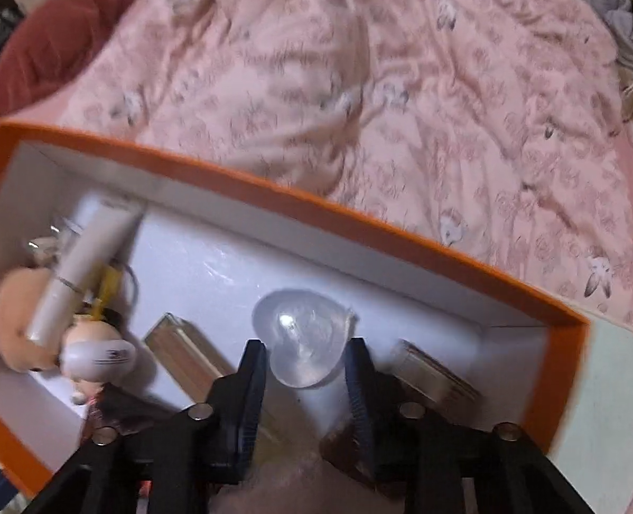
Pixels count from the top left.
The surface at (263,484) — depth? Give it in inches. Approximately 4.4 inches.
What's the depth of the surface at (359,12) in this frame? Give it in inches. Approximately 13.8 inches.
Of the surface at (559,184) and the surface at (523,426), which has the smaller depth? The surface at (523,426).
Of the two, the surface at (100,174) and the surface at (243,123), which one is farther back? The surface at (243,123).
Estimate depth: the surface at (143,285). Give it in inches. Approximately 5.2 inches.
